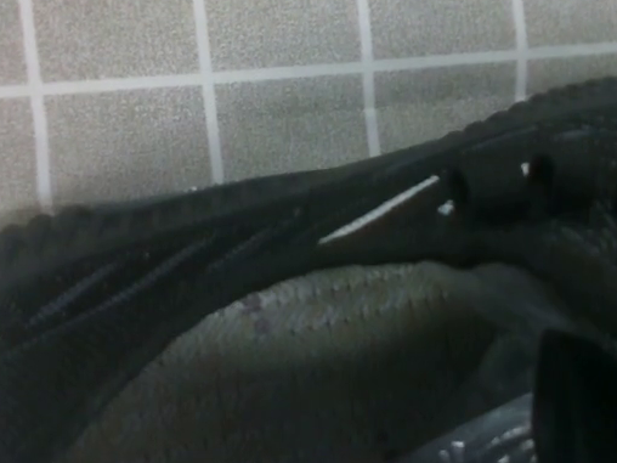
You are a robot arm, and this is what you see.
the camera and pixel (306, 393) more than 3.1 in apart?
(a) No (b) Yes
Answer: (b) Yes
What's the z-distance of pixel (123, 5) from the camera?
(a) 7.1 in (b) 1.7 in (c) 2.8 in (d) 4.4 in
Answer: (a) 7.1 in
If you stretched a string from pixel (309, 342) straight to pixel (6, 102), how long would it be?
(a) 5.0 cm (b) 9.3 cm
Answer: (b) 9.3 cm
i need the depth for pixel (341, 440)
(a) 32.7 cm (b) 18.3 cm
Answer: (b) 18.3 cm
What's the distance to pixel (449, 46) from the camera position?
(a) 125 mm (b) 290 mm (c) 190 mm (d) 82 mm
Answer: (c) 190 mm
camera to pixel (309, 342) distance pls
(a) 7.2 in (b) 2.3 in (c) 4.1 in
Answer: (a) 7.2 in
